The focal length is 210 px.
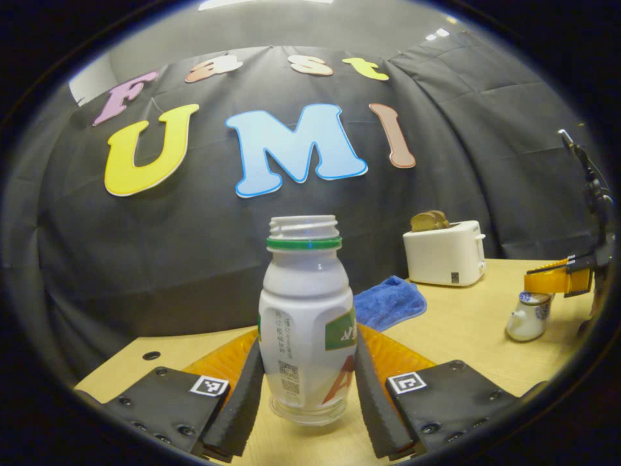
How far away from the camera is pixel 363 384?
0.234 ft

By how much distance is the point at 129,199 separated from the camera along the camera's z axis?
422mm

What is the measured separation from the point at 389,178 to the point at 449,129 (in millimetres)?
518

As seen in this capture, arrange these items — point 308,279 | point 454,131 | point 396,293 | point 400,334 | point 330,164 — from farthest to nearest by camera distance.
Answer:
point 454,131 → point 330,164 → point 396,293 → point 400,334 → point 308,279

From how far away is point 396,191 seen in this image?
2.003 feet

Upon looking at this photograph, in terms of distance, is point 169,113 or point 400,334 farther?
point 169,113

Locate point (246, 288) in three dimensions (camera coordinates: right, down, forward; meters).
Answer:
(-0.162, 0.160, 0.493)

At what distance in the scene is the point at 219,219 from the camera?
48.4 centimetres

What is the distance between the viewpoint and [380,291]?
0.46 m

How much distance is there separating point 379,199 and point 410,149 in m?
0.29

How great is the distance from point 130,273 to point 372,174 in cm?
80.0

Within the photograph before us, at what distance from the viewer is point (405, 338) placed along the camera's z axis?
298 millimetres

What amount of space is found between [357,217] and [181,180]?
0.50 metres

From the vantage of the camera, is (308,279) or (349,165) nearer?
(308,279)

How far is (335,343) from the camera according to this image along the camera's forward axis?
9.1cm

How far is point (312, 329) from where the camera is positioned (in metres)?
0.09

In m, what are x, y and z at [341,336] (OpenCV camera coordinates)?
(0.016, 0.060, 0.093)
